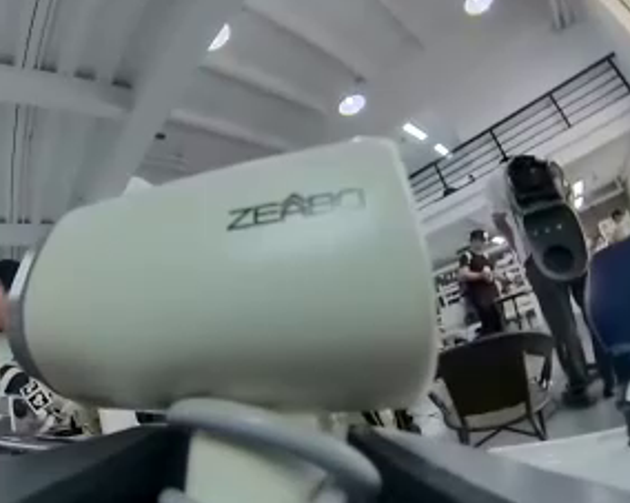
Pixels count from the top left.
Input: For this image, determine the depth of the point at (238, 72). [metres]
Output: ~5.53 m.
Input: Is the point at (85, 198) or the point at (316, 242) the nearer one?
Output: The point at (316, 242).
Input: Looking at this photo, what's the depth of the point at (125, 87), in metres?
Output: ~1.79 m.
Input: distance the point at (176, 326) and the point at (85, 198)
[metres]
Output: ~3.15 m.
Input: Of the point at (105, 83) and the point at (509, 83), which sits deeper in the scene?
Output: The point at (509, 83).
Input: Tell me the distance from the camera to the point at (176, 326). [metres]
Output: ~0.07 m.
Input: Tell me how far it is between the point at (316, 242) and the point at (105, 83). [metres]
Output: ~2.29 m.
